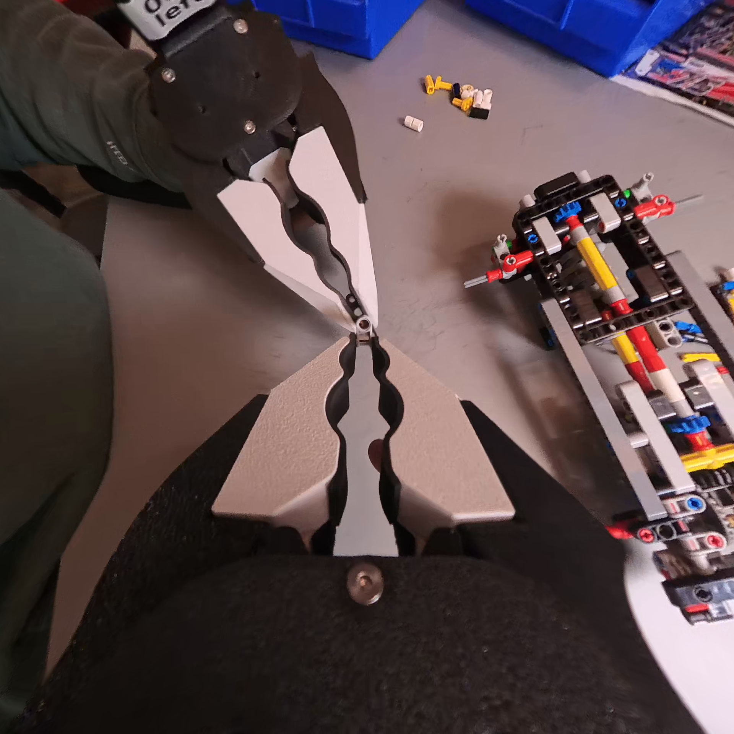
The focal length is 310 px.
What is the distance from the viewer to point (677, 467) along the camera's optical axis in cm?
14.5

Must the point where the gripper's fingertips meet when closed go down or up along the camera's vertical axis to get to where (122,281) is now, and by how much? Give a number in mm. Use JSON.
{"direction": "up", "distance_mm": 59}

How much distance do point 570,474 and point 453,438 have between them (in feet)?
0.501

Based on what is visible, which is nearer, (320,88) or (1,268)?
(320,88)

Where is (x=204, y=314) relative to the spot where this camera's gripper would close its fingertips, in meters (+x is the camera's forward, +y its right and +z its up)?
(0.094, -0.130, 0.027)

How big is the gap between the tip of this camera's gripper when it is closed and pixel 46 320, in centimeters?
22.7

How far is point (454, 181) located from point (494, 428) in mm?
255

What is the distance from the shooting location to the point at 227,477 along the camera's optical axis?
70 mm

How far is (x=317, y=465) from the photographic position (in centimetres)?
7.4

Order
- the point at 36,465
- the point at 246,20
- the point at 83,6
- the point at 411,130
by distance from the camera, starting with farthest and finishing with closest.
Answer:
the point at 83,6 > the point at 411,130 > the point at 36,465 > the point at 246,20

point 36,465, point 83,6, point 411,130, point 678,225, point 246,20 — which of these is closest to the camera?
point 246,20

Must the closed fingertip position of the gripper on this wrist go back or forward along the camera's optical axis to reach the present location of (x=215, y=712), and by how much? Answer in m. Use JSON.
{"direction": "back", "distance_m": 0.115}

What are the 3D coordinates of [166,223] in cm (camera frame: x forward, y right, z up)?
(28.1, -18.3, 13.1)

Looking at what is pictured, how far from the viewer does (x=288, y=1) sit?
29.9 centimetres

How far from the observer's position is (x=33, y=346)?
19.9 cm

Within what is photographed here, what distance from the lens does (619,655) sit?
0.045 metres

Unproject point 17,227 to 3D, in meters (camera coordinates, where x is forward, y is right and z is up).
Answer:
(0.214, -0.243, 0.097)

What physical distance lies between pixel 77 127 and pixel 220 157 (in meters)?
0.189

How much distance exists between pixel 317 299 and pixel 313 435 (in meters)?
0.103

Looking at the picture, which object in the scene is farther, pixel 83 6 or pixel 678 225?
pixel 83 6

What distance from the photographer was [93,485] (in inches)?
8.19

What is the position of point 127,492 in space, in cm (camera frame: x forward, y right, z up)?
(20.9, -16.2, -8.5)

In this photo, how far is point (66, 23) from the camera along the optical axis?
0.712 feet

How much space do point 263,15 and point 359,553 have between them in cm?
28.2

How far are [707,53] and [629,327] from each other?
1.115ft

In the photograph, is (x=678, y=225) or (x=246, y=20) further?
(x=678, y=225)

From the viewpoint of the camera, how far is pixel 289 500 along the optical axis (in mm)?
66
